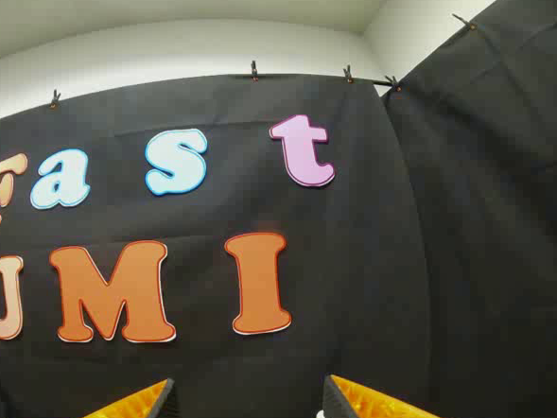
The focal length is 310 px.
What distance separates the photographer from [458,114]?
35.13 inches

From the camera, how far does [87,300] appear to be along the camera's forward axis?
0.66 meters

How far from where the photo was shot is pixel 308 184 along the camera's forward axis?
2.974 ft

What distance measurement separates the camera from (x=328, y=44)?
66.75 inches

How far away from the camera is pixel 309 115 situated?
1.03m

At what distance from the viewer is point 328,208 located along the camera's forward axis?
897 mm

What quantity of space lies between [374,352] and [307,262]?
373 millimetres

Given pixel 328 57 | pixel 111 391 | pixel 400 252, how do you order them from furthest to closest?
1. pixel 328 57
2. pixel 400 252
3. pixel 111 391

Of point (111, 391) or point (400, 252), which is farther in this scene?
point (400, 252)

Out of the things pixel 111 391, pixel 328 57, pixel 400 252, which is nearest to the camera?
pixel 111 391

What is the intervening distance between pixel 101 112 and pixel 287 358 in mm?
1051

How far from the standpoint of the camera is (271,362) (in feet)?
2.31

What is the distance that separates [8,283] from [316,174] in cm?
101.5

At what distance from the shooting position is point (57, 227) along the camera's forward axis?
2.280 ft

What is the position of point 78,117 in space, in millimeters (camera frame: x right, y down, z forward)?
(-659, -384, 824)

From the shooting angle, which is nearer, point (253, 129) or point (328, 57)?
point (253, 129)

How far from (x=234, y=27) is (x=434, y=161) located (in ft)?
4.65

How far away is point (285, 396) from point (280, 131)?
0.91 m

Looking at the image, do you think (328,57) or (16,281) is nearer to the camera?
(16,281)

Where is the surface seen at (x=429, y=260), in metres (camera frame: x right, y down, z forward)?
(0.507, 0.175, 0.903)

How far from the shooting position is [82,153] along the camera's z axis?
2.577ft

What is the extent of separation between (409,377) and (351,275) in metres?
0.44

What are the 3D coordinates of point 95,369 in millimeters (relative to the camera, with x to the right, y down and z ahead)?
(-495, 482, 598)
